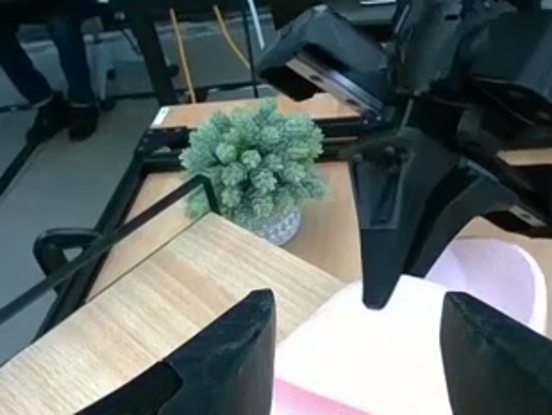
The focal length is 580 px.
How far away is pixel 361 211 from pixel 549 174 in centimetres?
10.5

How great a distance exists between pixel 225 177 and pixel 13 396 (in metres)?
0.27

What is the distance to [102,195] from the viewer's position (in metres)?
2.43

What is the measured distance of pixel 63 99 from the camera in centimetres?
299.1

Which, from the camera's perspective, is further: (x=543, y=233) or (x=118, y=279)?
(x=118, y=279)

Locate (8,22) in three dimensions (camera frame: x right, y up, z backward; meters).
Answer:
(-1.188, 0.823, -2.643)

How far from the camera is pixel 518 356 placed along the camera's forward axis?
0.07 meters

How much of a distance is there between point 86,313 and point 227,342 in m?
0.33

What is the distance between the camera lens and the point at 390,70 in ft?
0.82

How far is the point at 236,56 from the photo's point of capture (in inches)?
118.94

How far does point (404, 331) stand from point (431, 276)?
0.07 metres

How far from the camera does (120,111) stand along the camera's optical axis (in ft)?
9.79

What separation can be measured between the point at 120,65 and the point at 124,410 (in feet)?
11.47

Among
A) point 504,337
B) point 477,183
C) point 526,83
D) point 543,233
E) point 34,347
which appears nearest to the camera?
point 504,337

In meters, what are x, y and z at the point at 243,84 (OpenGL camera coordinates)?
(-0.146, 0.578, -2.758)

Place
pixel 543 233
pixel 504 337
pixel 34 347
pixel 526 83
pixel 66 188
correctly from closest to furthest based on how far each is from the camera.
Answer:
pixel 504 337
pixel 526 83
pixel 543 233
pixel 34 347
pixel 66 188

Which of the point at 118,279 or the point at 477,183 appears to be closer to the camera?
the point at 477,183

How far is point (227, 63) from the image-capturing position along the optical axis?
2984mm

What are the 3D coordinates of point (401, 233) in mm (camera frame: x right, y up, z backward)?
(57, -12, -258)

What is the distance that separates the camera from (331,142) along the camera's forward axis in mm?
751

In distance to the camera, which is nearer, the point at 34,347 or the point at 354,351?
the point at 354,351

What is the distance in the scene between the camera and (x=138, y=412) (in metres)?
0.06

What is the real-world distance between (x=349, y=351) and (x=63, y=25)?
270.3cm
